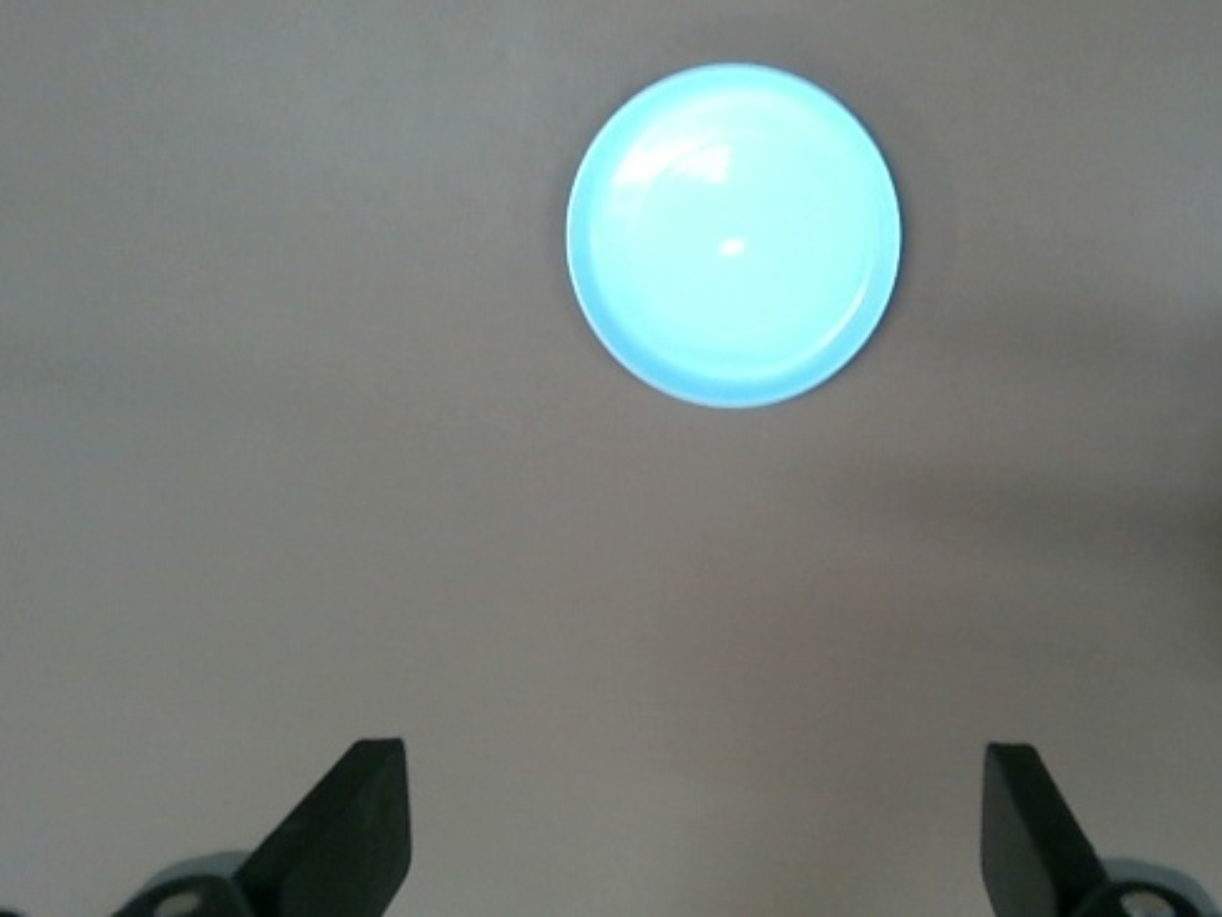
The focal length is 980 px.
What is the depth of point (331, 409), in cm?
59.3
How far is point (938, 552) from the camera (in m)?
0.591
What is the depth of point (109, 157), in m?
0.568
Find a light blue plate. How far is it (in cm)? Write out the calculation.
Pixel: (734, 205)
Opposite edges: (733, 64), (733, 406)
Span in pixels = 406 - 64 = 342 px
Physical span ≈ 18.8 cm
Distance from the camera = focal length × physical span / span in pixels = 980 × 18.8 / 342 = 53.9 cm
